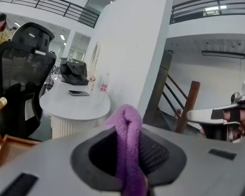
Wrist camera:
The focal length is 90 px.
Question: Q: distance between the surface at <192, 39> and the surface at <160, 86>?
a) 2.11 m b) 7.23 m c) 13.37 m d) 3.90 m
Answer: a

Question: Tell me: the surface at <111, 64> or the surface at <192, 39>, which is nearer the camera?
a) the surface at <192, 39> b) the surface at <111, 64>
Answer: b

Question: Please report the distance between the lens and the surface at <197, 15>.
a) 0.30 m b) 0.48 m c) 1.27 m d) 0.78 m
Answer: c

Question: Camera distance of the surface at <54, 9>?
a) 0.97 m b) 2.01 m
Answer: b

